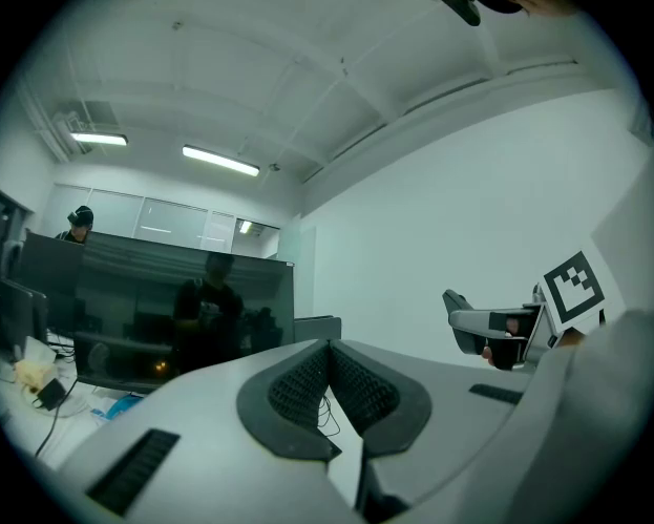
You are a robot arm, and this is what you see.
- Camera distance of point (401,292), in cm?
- 148.7 cm
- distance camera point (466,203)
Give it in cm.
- 108.9 cm
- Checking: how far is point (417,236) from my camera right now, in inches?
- 56.8 in
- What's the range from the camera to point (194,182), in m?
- 2.489 m
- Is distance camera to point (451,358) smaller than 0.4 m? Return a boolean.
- false
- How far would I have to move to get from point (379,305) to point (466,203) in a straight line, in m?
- 1.325 m
